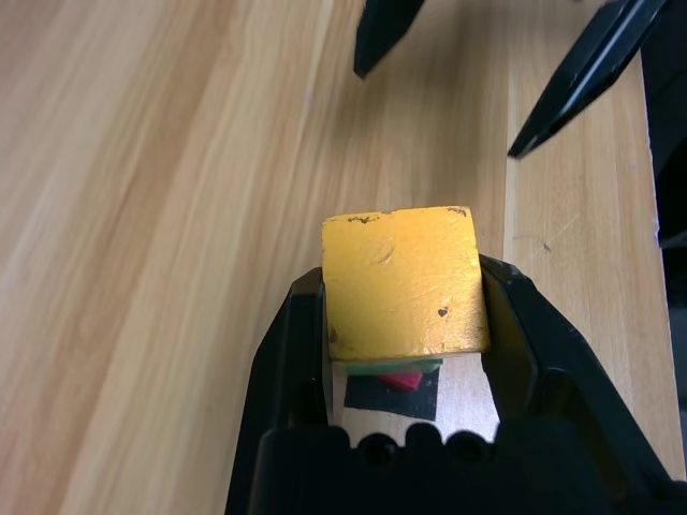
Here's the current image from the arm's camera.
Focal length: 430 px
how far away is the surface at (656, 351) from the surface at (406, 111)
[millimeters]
211 mm
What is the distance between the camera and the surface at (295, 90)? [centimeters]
30.7 cm
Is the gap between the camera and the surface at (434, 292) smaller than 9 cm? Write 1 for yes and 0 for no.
0
